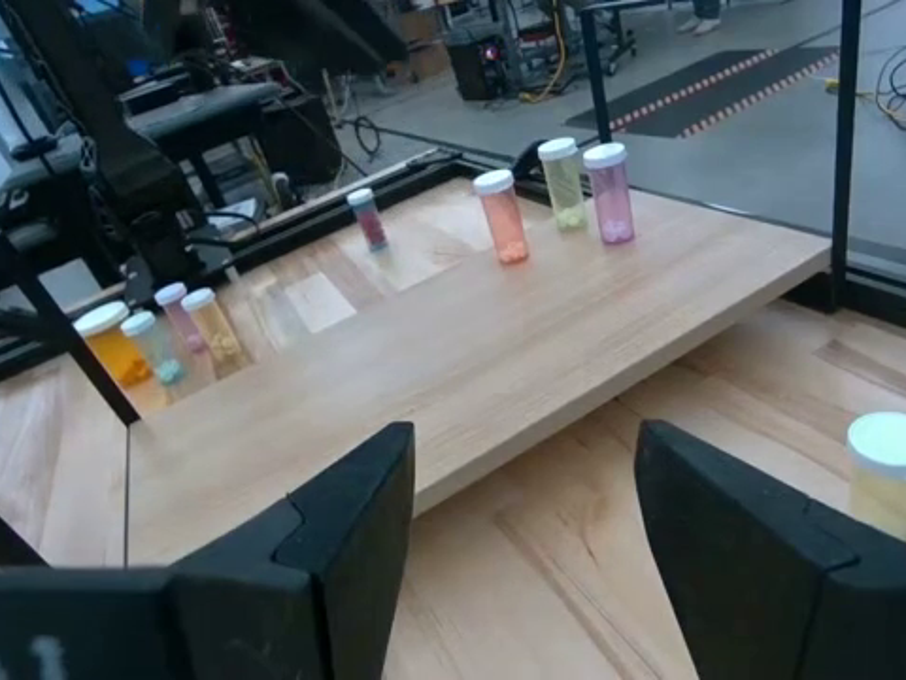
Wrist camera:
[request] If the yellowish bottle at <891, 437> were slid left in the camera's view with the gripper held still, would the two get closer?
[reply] yes
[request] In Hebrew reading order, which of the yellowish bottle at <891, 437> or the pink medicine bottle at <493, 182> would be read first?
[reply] the yellowish bottle
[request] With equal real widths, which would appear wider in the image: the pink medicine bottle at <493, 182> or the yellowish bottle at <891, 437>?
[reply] the yellowish bottle
